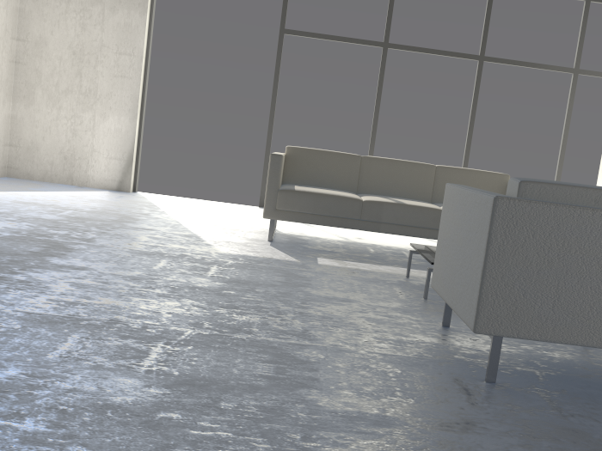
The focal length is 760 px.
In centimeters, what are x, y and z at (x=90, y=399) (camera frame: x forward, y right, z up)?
(185, -51, -42)

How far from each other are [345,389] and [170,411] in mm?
549

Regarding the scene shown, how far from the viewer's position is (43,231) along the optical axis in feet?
14.4

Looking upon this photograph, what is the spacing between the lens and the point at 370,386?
222 centimetres

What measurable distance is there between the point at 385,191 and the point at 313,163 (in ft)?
1.90

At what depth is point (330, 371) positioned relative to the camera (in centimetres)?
232

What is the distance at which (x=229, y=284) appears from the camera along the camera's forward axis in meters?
3.49

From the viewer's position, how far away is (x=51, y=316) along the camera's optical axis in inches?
101

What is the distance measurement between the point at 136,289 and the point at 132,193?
175 inches

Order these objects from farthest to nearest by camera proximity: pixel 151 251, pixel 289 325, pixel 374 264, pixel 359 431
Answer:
pixel 374 264 > pixel 151 251 > pixel 289 325 > pixel 359 431

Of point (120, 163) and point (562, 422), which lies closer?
point (562, 422)

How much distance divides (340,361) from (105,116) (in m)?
5.58

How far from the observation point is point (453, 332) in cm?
306

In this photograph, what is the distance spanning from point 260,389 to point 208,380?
15 centimetres

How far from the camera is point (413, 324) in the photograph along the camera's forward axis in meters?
3.13

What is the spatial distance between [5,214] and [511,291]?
3.59 m

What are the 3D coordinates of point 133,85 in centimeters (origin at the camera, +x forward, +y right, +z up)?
(740, -160, 134)

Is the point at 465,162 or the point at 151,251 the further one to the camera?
the point at 465,162

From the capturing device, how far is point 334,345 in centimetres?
263

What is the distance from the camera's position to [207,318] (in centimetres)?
280

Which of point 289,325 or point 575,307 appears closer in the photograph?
point 575,307

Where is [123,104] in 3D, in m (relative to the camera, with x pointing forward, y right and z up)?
(7.42, -1.70, 1.16)

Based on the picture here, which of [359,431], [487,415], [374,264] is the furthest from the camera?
[374,264]
